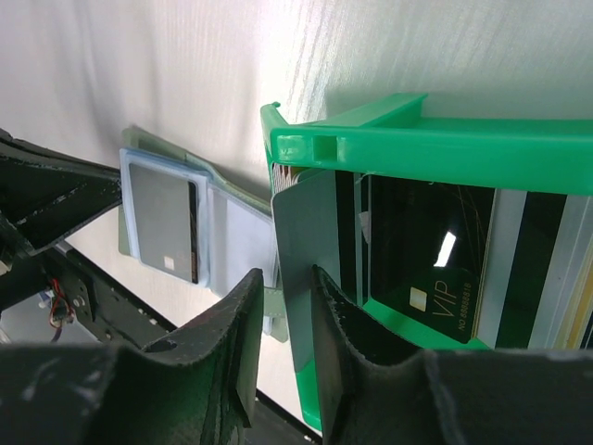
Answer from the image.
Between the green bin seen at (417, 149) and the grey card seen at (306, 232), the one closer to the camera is the green bin.
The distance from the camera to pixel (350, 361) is 2.5 inches.
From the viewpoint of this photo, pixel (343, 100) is 6.6 inches away.
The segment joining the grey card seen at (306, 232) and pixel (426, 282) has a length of 2.7 inches.
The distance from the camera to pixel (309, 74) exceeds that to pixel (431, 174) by 3.6 inches.
